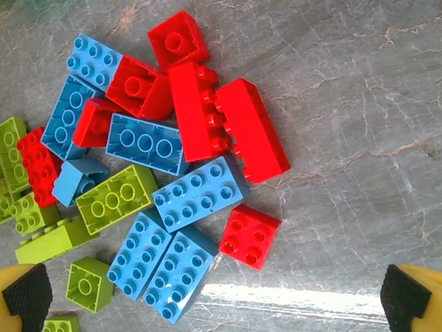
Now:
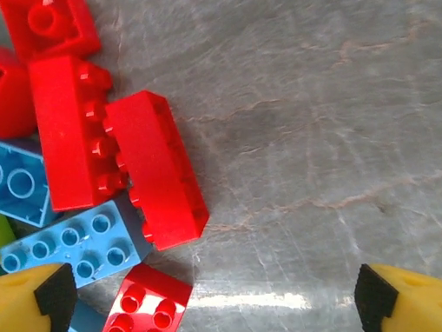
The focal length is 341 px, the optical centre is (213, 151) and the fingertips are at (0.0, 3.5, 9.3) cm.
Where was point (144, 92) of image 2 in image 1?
[241, 79]
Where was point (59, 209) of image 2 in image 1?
[190, 160]
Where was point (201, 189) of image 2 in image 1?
[283, 148]
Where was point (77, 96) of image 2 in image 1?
[198, 86]
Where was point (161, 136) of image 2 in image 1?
[254, 109]
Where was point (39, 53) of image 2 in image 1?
[172, 63]
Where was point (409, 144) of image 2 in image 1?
out of view
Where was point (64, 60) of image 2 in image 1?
[189, 65]
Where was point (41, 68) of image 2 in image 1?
[175, 71]
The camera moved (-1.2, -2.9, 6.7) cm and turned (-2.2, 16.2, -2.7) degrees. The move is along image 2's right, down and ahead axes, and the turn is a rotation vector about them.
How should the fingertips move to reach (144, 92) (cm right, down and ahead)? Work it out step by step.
Same point in image 1: (241, 79)
Lens distortion: small
Without the rotation = (241, 79) rotated by (2.2, -16.2, 2.7) degrees = (147, 63)
Disparity in y = 63 − 92 = -29 px
Pixels from centre = 63 − 151 = -88 px
Depth = (focal length × move down − pixels from centre × move ahead) ÷ disparity = (341 × (-2.9) − (-88) × 6.7) ÷ (-29) = (-988.9 − (-589.6)) ÷ (-29) = -399.3 ÷ (-29) = 13.8 cm
Right of the camera = (x − centre x) × depth ÷ focal length = (144 − 213) × 13.8 ÷ 341 = -2.8 cm
Down from the camera = (y − centre y) × depth ÷ focal length = (92 − 151) × 13.8 ÷ 341 = -2.4 cm
Offset = (right, down, depth) − fingertips = (-2.8, -2.4, 13.8) − (0.0, 3.5, 9.3) = (-2.8, -5.9, 4.5) cm
Between the fingers? no
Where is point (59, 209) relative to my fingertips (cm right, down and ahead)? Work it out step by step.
Same point in image 1: (190, 160)
Lens distortion: small
Without the rotation = (190, 160) rotated by (2.2, -16.2, 2.7) degrees = (88, 143)
Disparity in y = 143 − 209 = -66 px
Pixels from centre = 143 − 151 = -8 px
Depth = (focal length × move down − pixels from centre × move ahead) ÷ disparity = (341 × (-2.9) − (-8) × 6.7) ÷ (-66) = (-988.9 − (-53.6)) ÷ (-66) = -935.3 ÷ (-66) = 14.2 cm
Right of the camera = (x − centre x) × depth ÷ focal length = (59 − 213) × 14.2 ÷ 341 = -6.4 cm
Down from the camera = (y − centre y) × depth ÷ focal length = (209 − 151) × 14.2 ÷ 341 = 2.4 cm
Offset = (right, down, depth) − fingertips = (-6.4, 2.4, 14.2) − (0.0, 3.5, 9.3) = (-6.4, -1.1, 4.9) cm
Between the fingers? no
